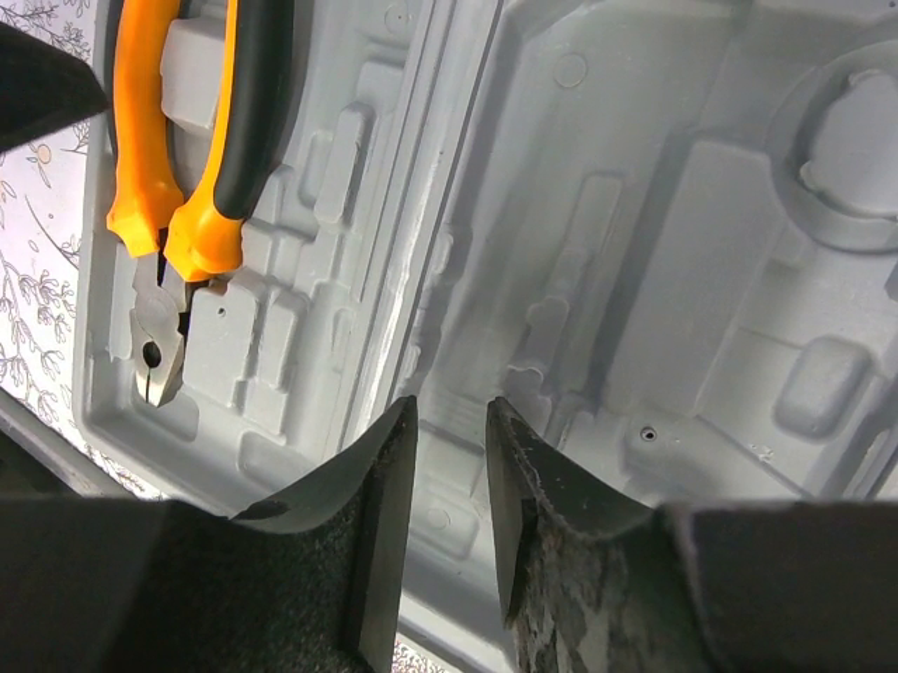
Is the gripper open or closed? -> The gripper is open, with a gap between its fingers.
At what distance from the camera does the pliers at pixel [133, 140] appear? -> About 175 millimetres
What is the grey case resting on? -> The grey case is resting on a white surface with a plant-like pattern.
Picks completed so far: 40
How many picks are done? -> 40 picks have been completed so far.
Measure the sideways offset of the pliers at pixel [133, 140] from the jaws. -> Left: 103 millimetres
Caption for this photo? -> Orange and black pliers in a grey tool case
